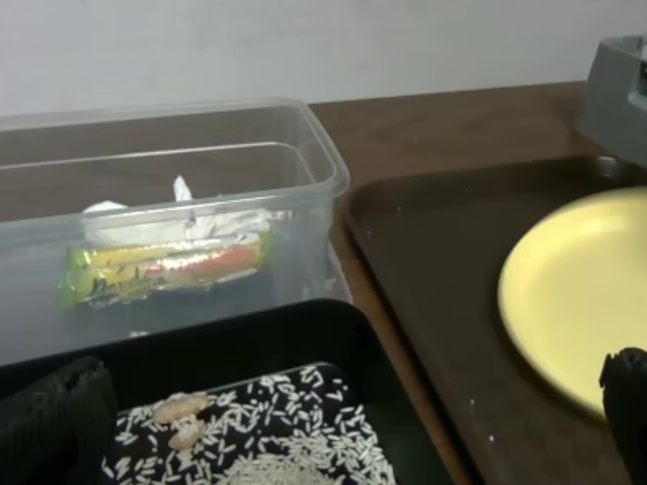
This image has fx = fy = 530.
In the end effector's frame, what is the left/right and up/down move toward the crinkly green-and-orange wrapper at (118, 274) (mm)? Left: 117 mm, down: 77 mm
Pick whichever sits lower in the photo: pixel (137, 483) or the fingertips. Pixel (137, 483)
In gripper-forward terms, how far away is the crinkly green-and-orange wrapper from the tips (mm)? 144 mm
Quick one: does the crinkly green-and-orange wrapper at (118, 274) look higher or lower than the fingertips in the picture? Higher
